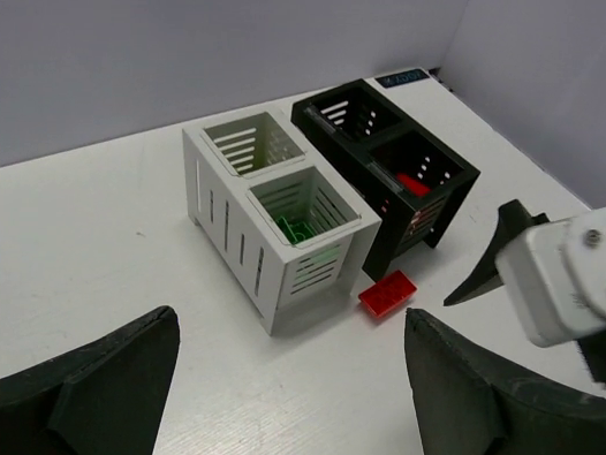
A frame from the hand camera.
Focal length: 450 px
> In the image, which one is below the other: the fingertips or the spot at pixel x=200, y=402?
the spot at pixel x=200, y=402
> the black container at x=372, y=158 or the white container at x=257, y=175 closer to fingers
the white container
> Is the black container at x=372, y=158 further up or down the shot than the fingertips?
up
